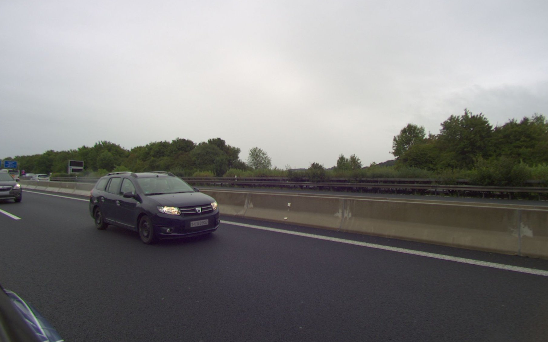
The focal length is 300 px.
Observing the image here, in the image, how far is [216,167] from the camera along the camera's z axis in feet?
253

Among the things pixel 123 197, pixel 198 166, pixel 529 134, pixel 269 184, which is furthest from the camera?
pixel 198 166

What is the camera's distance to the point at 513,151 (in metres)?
38.1

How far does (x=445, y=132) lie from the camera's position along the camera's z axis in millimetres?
43899

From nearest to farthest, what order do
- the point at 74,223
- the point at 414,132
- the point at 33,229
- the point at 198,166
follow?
the point at 33,229 → the point at 74,223 → the point at 414,132 → the point at 198,166

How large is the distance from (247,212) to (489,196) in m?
17.1

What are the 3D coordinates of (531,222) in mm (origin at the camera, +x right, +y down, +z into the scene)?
(4534, 876, 5344)

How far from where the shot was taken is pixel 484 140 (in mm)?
39696

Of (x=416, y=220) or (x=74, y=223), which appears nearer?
(x=416, y=220)

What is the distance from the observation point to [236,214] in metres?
10.1

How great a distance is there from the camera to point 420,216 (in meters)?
6.56

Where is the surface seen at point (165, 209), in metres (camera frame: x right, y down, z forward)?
(-2.57, 0.89, 7.11)

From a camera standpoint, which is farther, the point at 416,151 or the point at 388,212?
the point at 416,151

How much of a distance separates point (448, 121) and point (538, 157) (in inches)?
449

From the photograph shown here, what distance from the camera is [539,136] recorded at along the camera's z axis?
1491 inches

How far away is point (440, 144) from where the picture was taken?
45.4m

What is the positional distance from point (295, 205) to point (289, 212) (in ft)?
0.96

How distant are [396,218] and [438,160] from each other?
4123 centimetres

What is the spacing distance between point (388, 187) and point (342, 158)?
32506 millimetres

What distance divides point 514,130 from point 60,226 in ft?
158

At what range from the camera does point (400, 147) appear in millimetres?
52437

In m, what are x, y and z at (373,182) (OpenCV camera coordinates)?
(8.32, 0.92, 25.21)

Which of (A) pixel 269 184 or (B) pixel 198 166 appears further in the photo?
(B) pixel 198 166
